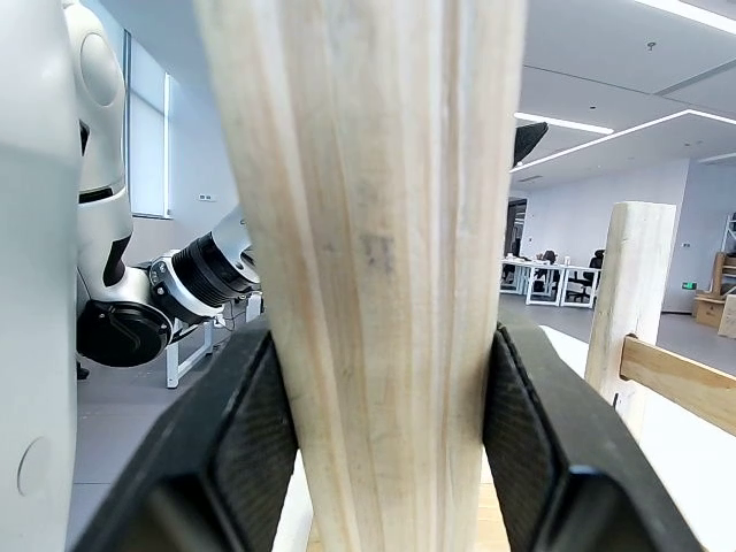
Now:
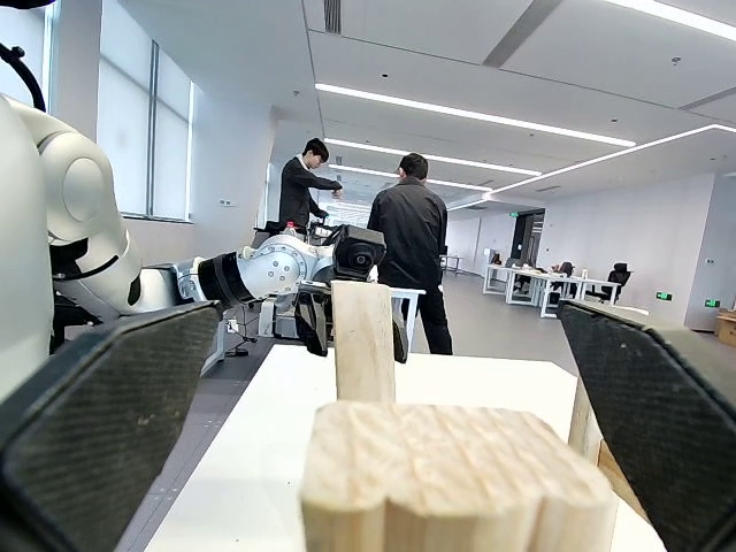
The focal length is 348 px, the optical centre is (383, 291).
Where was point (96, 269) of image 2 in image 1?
[84, 194]
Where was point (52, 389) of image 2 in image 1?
on the gripper
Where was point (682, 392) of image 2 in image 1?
on the gripper
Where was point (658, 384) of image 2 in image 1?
on the gripper
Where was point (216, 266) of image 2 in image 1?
moved
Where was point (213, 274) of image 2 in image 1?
moved
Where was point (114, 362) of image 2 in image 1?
on the gripper
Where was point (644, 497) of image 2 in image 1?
on the gripper
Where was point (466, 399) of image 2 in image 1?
hidden
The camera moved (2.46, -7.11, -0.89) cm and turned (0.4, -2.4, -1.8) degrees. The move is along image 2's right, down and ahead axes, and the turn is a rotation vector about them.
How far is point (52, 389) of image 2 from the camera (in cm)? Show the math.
Same point in image 1: it moves with the camera, so can't triangulate
Depth by eye ≈ 4.7 cm
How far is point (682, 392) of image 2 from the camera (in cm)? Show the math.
Same point in image 1: it moves with the camera, so can't triangulate
Depth by eye ≈ 5.6 cm
